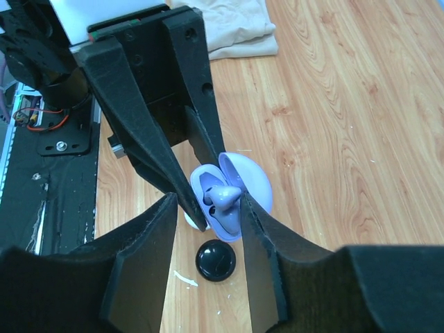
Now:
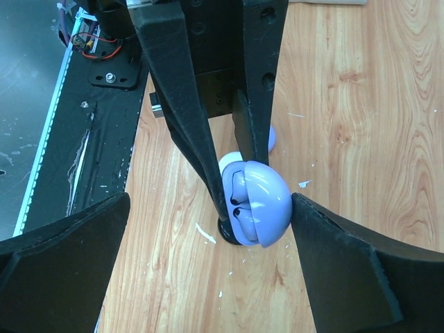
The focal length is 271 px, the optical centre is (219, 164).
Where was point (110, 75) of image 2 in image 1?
[61, 143]
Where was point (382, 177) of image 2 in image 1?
[328, 188]
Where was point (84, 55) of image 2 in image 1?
[30, 129]
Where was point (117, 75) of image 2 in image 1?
[68, 143]
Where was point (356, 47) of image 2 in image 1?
[279, 87]
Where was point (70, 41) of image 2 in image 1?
[12, 118]
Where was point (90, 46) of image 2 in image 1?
[34, 119]
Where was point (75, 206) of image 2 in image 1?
hidden
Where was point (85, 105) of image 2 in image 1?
[37, 177]
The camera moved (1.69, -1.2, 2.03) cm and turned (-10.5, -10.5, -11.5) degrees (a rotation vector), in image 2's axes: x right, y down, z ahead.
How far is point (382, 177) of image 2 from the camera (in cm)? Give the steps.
Match in image 1: (328, 188)
Lens distortion: small
Without the rotation = (328, 188) rotated by (10.5, 10.5, 11.5) degrees = (387, 167)
Shift in y = 167 − 177 = -10 px
Pixels from centre = 167 − 164 = 3 px
Depth = (focal length × move down − pixels from centre × move ahead) ÷ shift = (271 × (-1.2) − 3 × 2.03) ÷ (-10) = (-325.2 − 6.09) ÷ (-10) = -331.29 ÷ (-10) = 33.1 cm
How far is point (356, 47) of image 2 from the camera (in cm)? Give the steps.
Match in image 1: (279, 87)
Lens distortion: small
Without the rotation = (279, 87) rotated by (10.5, 10.5, 11.5) degrees = (362, 44)
Shift in x = 362 − 356 = 6 px, too small to triangulate
Estimated depth ≈ 38.4 cm
